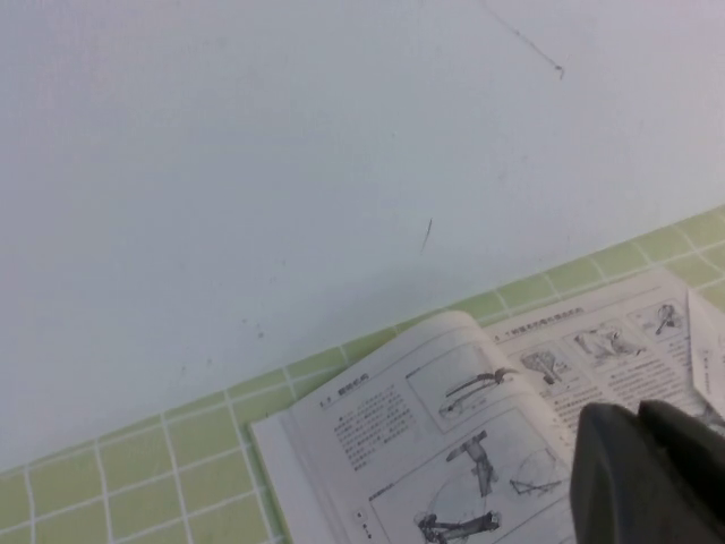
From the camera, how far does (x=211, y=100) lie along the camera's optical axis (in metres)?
0.367

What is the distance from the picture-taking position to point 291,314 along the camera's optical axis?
1.724 ft

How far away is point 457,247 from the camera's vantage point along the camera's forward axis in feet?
1.808

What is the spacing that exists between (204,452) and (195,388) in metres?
0.052

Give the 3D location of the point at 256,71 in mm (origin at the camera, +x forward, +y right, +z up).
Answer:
(367, -54, 112)

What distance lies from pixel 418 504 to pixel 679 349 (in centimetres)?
25.0

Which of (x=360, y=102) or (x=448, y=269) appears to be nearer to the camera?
(x=360, y=102)

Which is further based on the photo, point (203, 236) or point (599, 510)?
point (203, 236)

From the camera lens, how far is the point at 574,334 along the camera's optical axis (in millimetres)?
562

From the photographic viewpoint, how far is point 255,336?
0.528 meters

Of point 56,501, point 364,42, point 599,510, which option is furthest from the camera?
point 56,501

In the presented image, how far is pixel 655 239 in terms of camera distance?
0.652 metres

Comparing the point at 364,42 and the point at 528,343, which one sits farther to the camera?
the point at 528,343

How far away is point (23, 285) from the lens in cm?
40.5

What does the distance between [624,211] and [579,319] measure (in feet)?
0.360

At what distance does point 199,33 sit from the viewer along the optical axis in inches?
13.44

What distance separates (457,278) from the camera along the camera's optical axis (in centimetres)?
57.8

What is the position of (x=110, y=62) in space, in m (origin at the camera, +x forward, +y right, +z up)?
(0.333, -0.120, 0.105)

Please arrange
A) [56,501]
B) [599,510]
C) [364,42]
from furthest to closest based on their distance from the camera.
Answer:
[56,501] > [364,42] > [599,510]

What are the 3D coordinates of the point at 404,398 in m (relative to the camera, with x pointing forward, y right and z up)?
(0.501, 0.034, -0.086)

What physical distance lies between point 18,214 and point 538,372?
1.236ft

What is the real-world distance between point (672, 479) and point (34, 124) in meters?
0.337

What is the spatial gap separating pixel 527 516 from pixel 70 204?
32.5 cm
